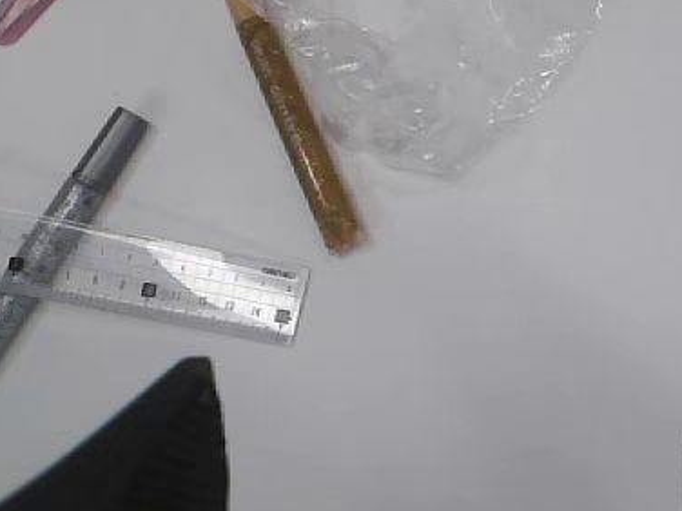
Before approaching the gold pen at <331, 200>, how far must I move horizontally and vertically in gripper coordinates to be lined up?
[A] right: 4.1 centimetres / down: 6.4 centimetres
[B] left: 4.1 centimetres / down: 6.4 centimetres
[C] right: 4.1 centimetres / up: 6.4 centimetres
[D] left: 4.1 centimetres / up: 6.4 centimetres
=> [B]
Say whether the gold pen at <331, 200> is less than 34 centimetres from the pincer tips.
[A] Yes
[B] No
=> [A]
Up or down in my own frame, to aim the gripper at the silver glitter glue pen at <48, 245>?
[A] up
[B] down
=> [B]
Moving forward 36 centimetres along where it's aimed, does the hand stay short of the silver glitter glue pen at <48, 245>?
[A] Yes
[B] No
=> [B]
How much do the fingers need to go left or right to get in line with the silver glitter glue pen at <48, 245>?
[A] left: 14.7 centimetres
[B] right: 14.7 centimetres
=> [A]
